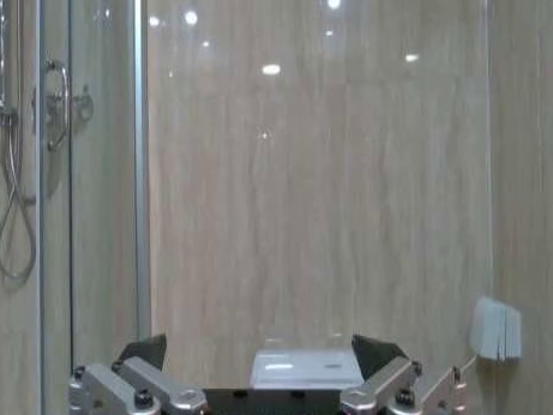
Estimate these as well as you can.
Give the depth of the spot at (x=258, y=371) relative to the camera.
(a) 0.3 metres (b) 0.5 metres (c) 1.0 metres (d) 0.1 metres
(c) 1.0 metres
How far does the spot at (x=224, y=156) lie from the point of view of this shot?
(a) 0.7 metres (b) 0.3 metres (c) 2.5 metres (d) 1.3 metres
(d) 1.3 metres
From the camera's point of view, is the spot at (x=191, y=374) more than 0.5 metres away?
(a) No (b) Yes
(b) Yes
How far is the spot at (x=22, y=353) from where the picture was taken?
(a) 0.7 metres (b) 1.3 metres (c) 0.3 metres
(b) 1.3 metres
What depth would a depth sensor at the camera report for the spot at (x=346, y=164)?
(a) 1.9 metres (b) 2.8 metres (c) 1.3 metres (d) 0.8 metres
(c) 1.3 metres
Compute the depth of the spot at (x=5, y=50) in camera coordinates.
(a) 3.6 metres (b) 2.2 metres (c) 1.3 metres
(c) 1.3 metres
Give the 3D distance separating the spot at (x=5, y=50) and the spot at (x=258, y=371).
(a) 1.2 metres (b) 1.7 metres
(a) 1.2 metres
